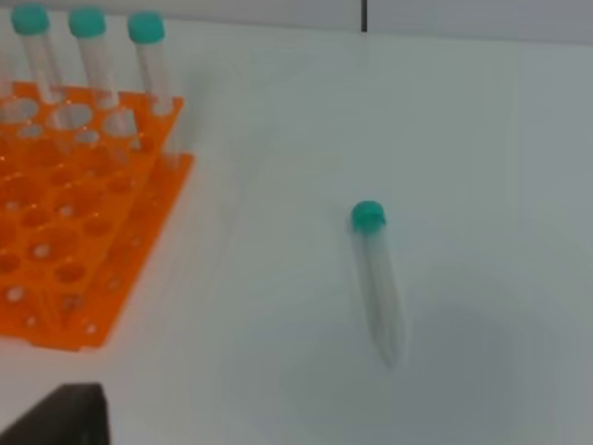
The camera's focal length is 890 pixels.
What depth would a depth sensor at the camera report for the test tube at <377, 281>? Tell me briefly. -> Close to 51.2 centimetres.
Give me the depth of the rack at <15, 235>. Tell me briefly. -> The camera is 48.9 centimetres from the rack at <15, 235>.
From where the camera sits, does the point at <109, 190> lie nearer than the point at <370, 157>? (yes/no) -> yes
How far is the rack at <15, 235> away from the test tube at <377, 281>? Tell me briefly. -> ~19.9 centimetres
